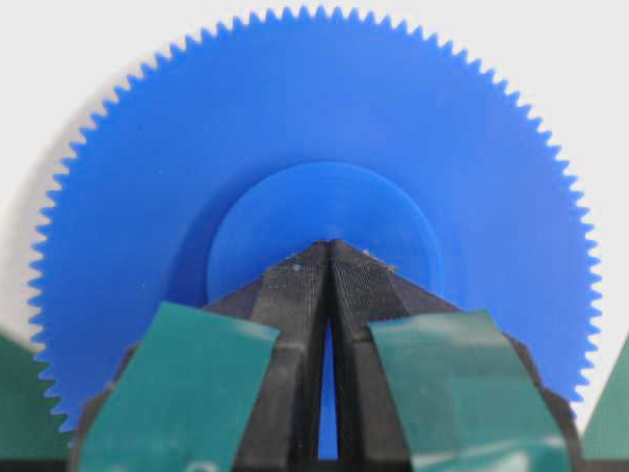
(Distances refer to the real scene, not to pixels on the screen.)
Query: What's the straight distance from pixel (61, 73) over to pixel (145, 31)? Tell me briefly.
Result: About 2.4 cm, straight-line.
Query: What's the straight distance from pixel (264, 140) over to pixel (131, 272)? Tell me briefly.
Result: About 4.6 cm, straight-line.
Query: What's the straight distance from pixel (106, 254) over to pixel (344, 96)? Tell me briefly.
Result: About 7.0 cm, straight-line.
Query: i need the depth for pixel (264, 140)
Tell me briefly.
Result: 16.2 cm, roughly.
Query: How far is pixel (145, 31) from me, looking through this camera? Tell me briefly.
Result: Its depth is about 17.2 cm.
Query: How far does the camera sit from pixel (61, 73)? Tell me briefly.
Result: 17.0 cm, roughly.
